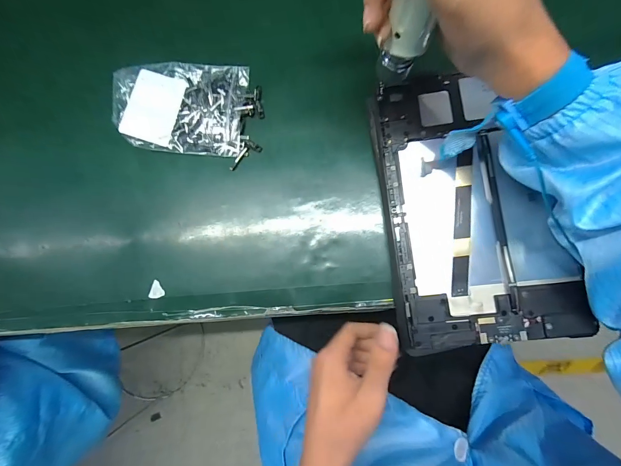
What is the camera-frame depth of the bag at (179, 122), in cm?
31.7
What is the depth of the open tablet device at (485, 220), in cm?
27.7
